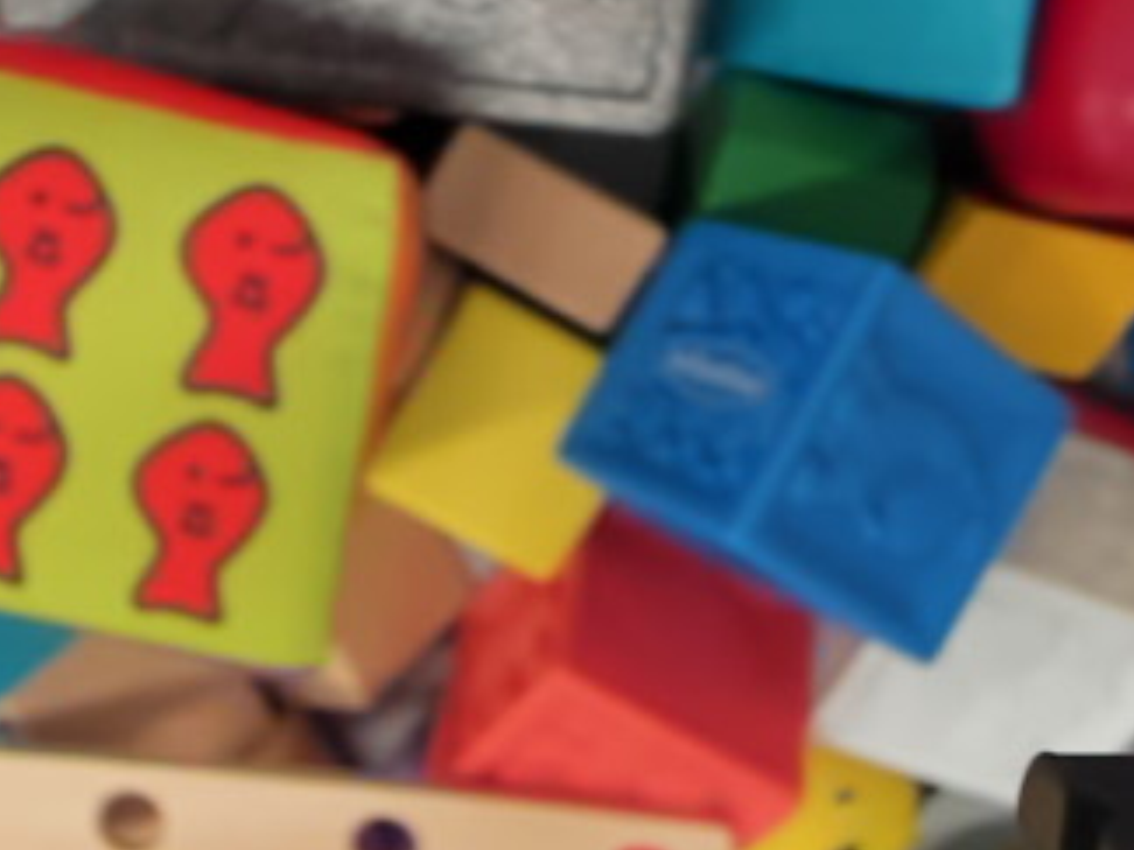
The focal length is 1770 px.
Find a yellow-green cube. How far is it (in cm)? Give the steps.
Location: (120, 358)
Edges: (55, 620), (177, 88)
Size in pixels = √((177 − 55)² + (620 − 88)²) = 546 px
Physical size ≈ 7.9 cm
Depth = focal length × physical size / size in pixels = 1770 × 7.9 / 546 = 25.6 cm
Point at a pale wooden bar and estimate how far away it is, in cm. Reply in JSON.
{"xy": [120, 820], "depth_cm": 35.6}
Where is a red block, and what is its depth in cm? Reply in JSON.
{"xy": [649, 673], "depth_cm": 33.3}
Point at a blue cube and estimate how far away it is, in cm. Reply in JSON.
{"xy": [841, 421], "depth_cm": 28.9}
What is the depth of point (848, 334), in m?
0.287
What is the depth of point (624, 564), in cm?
34.7
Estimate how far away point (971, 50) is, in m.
0.305
